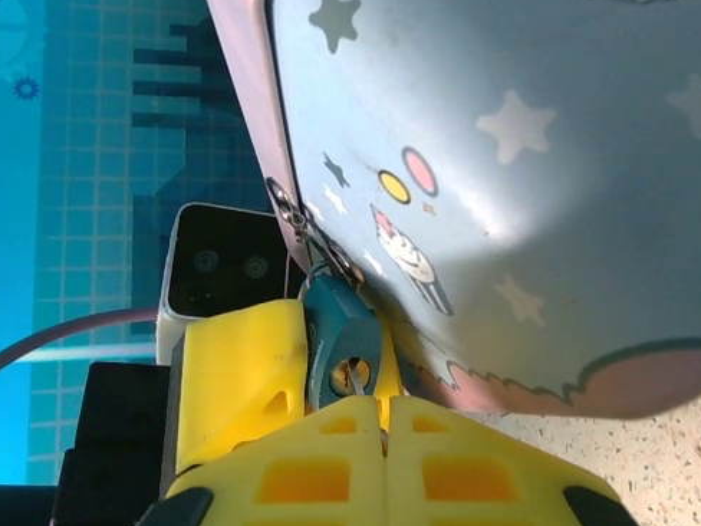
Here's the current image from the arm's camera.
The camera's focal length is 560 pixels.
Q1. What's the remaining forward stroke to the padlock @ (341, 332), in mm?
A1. 19 mm

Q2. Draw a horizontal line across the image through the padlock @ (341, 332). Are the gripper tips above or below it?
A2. below

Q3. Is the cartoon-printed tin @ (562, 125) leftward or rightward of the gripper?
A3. right

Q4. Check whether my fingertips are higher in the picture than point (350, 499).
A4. yes

